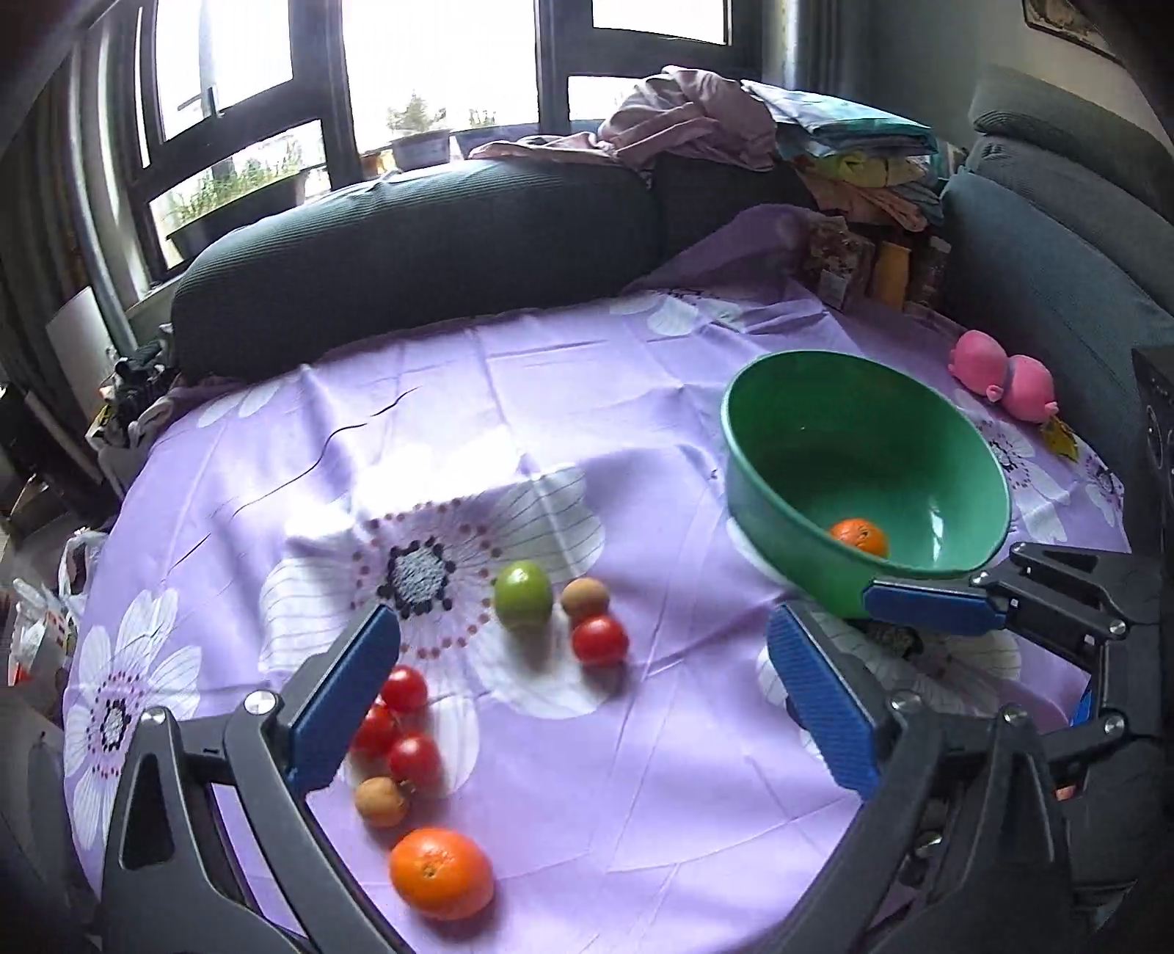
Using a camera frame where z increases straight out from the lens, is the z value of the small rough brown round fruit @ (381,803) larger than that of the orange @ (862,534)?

no

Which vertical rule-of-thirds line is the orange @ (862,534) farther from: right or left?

left

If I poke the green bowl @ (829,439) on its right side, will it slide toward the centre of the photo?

yes

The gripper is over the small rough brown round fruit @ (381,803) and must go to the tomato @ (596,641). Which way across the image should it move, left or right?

right

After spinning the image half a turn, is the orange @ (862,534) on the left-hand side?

yes

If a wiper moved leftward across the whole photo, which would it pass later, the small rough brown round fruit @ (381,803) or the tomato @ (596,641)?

the small rough brown round fruit

